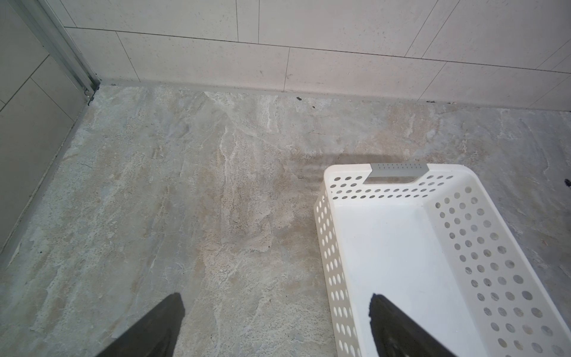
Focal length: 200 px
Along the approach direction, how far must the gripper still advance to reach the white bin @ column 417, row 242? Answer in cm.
16.1 centimeters
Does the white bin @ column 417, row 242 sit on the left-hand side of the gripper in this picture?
no
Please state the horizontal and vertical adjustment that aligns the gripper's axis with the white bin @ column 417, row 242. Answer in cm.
20.0 centimeters to the right; 12.0 centimeters down
